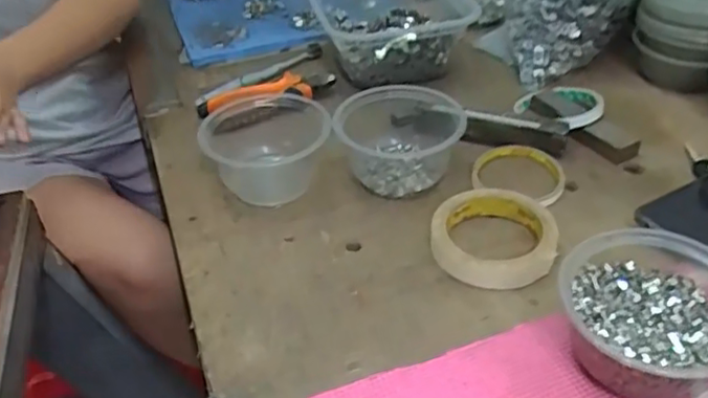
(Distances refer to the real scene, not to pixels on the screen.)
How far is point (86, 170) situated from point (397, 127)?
1.609 feet

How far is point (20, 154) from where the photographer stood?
0.86 metres

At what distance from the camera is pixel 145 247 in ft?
2.44

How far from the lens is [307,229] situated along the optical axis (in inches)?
22.20

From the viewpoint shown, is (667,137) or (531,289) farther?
(667,137)

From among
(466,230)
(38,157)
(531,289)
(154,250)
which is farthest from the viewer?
(38,157)

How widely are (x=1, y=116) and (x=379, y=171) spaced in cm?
34.2

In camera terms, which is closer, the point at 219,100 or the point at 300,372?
the point at 300,372

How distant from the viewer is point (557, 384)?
1.387ft

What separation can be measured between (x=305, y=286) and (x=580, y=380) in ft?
0.69

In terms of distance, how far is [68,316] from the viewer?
0.75 m

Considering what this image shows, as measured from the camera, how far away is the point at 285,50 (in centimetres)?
82.7

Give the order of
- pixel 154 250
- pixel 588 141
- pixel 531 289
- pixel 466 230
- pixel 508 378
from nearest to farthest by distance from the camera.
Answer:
1. pixel 508 378
2. pixel 531 289
3. pixel 466 230
4. pixel 588 141
5. pixel 154 250

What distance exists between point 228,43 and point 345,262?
1.315ft

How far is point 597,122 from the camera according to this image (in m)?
0.65

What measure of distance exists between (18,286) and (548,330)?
47.0 cm

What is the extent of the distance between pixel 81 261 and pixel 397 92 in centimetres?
40.6

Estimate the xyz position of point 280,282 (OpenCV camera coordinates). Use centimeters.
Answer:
(-5.8, 6.5, 51.6)

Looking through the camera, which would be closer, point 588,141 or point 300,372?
point 300,372

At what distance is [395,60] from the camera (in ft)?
2.38

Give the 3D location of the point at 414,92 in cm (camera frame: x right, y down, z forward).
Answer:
(5.8, -10.3, 63.8)

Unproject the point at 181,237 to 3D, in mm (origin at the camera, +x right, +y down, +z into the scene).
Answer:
(-149, 33, 567)

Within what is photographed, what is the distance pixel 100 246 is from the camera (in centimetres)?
73.9
